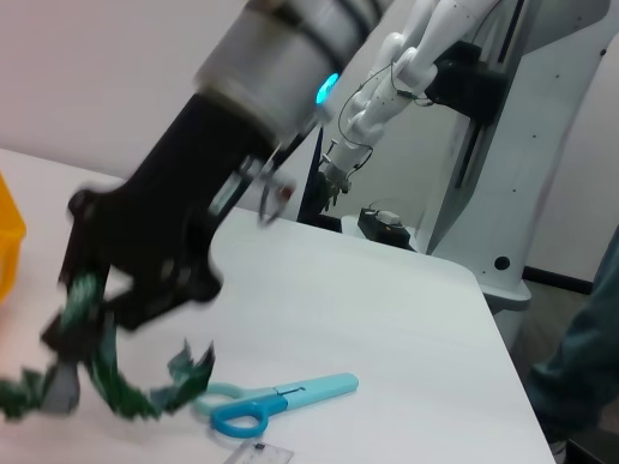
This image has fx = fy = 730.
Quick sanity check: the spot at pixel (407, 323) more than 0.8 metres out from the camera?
nope
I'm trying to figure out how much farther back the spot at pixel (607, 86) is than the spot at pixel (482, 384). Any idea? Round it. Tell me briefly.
2.2 metres more distance.
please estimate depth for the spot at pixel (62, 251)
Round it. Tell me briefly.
Estimated at 0.6 metres.
